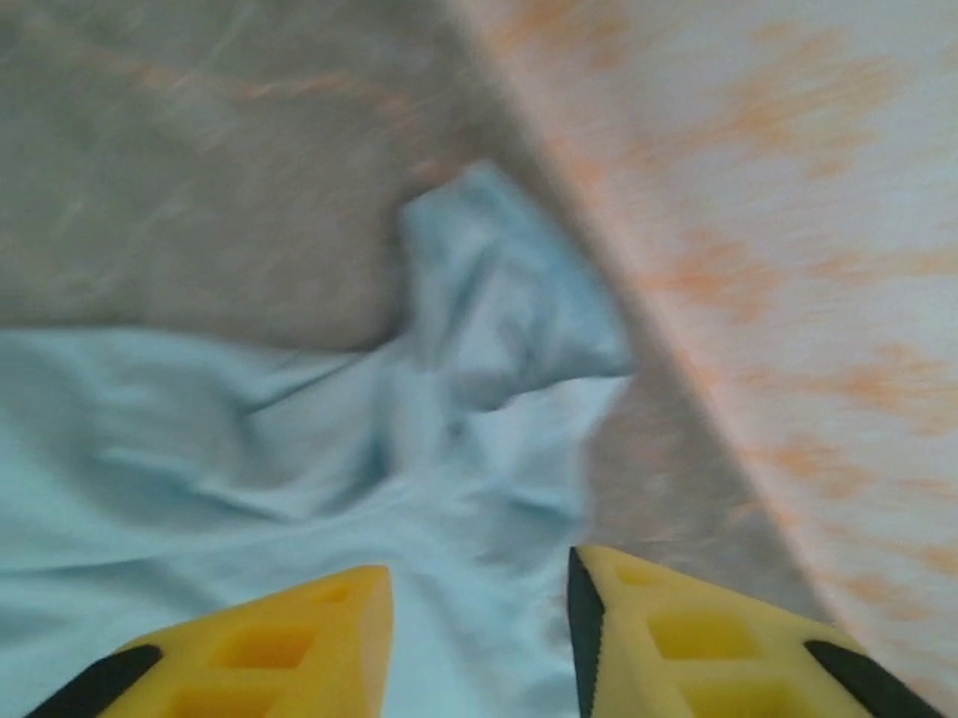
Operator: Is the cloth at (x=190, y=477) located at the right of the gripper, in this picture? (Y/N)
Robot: N
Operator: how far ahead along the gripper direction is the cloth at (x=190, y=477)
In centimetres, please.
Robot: About 8.7 centimetres
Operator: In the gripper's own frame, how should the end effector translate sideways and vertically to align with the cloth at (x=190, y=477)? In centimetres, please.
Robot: Left 9.6 centimetres; down 4.8 centimetres
